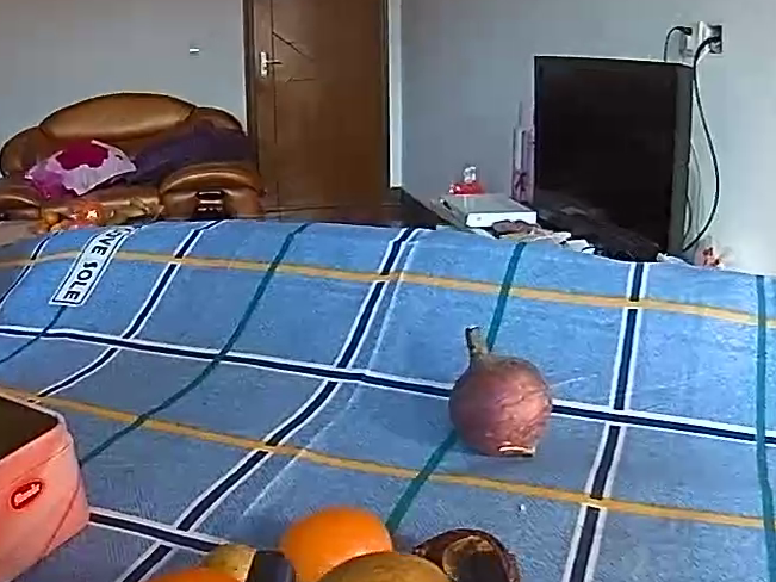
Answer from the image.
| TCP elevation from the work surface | 3 in |
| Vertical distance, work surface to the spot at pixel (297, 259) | 2 in |
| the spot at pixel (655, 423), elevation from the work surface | 0 in |
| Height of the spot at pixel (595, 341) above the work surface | 1 in |
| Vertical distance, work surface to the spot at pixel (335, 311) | 1 in |
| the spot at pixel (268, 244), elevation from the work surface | 2 in |
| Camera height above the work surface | 7 in |
